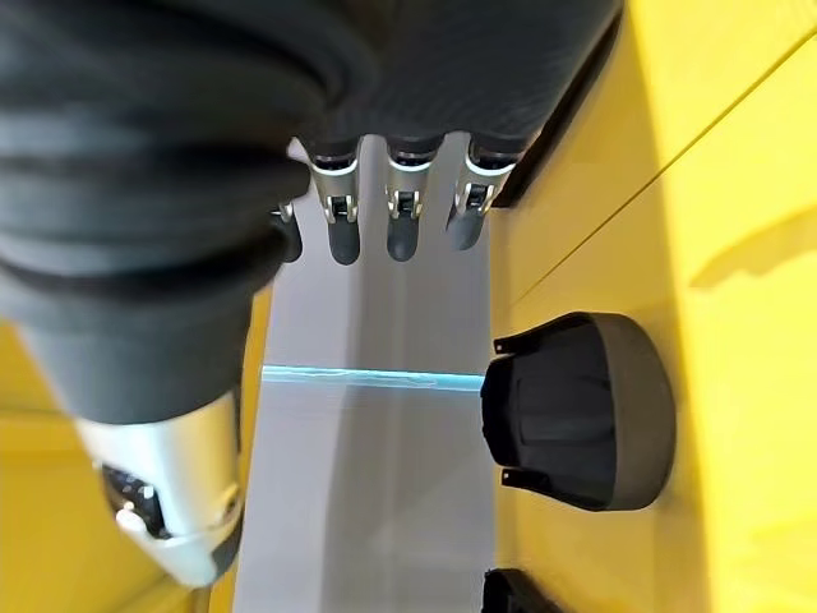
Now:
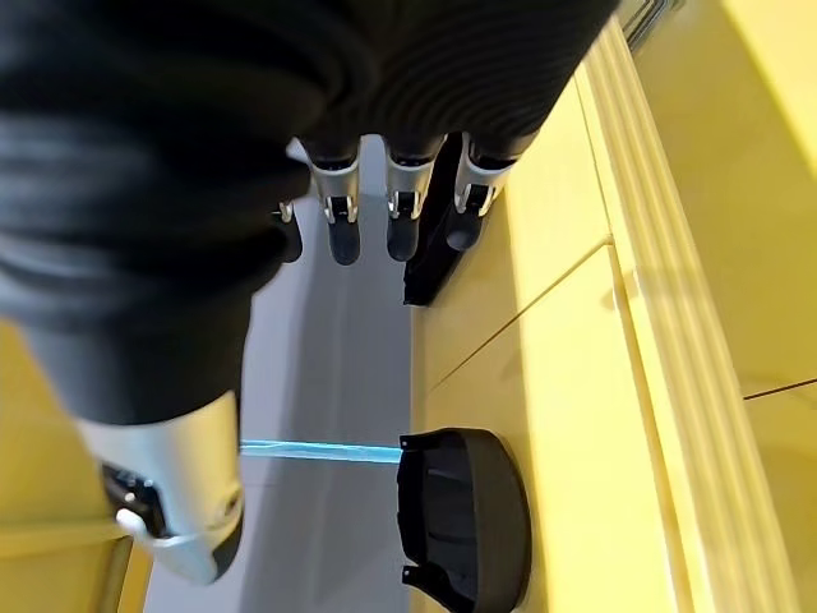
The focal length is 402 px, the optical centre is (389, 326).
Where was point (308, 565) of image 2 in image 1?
[384, 483]
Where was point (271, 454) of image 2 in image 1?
[342, 382]
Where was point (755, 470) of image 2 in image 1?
out of view
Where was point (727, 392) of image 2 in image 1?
out of view
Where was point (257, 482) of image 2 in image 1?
[335, 407]
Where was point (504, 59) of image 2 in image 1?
on the gripper
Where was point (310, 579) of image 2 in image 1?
[387, 495]
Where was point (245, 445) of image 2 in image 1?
[317, 372]
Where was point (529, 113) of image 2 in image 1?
on the gripper
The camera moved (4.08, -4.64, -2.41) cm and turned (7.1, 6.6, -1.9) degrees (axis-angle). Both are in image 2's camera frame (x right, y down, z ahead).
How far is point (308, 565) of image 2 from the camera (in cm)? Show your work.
Match in image 1: (384, 483)
Lens distortion: small
Without the rotation = (384, 483) rotated by (-7.1, -6.6, 1.9) degrees = (329, 544)
Parallax in x = 329 - 308 = 21 px
Pixels from centre = 329 - 389 = -60 px
Depth = (focal length * move right - pixels from centre * move ahead) / parallax = (402 * 4.08 - (-60) * (-2.41)) / 21 = (1640.16 - 144.6) / 21 = 1495.56 / 21 = 71.2 cm
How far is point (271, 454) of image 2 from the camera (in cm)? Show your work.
Match in image 1: (342, 382)
Lens distortion: small
Without the rotation = (342, 382) rotated by (-7.1, -6.6, 1.9) degrees = (290, 433)
Parallax in y = 433 - 454 = -21 px
Pixels from centre = 433 - 326 = 107 px
Depth = (focal length * move down - pixels from centre * move ahead) / parallax = (402 * (-4.64) - 107 * (-2.41)) / (-21) = (-1865.28 - (-257.87)) / (-21) = -1607.41 / (-21) = 76.5 cm
